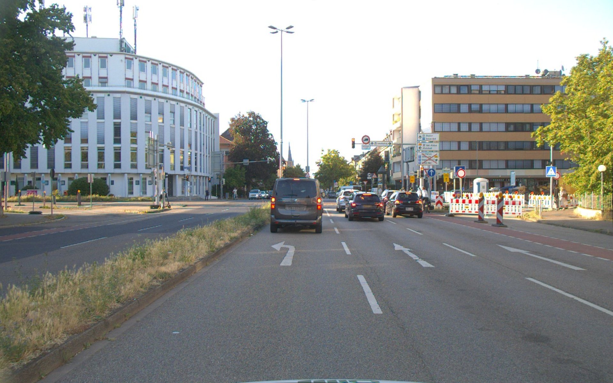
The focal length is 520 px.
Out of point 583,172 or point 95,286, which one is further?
point 583,172

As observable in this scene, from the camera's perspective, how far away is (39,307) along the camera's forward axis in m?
5.29

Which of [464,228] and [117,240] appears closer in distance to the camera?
[117,240]

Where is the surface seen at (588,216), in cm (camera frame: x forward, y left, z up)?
(2813, -1512, -148)

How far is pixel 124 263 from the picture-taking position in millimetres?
8476

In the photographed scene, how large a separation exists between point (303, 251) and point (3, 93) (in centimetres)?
2013

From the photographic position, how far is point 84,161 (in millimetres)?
79926

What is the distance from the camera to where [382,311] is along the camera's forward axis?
6.55 m

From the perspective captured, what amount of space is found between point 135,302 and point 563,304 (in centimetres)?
565

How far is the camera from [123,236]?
56.0ft

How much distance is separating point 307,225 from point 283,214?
2.96ft

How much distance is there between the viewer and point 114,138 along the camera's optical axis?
7860 cm

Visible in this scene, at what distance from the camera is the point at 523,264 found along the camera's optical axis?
35.6 feet

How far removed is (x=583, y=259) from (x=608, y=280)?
300 centimetres

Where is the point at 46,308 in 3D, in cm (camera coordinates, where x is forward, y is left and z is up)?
(546, 281, -122)

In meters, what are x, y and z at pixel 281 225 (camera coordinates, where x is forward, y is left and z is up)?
(18.25, 1.07, -1.27)

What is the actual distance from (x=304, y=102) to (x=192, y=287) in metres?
71.8

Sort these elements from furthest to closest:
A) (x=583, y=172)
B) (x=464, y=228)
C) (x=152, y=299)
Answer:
(x=583, y=172), (x=464, y=228), (x=152, y=299)

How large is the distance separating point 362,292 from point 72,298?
3977mm

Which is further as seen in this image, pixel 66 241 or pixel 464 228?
pixel 464 228

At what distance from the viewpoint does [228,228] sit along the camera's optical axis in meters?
16.4

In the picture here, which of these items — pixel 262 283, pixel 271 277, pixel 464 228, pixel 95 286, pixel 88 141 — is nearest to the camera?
pixel 95 286

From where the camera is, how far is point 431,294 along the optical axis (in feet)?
24.9
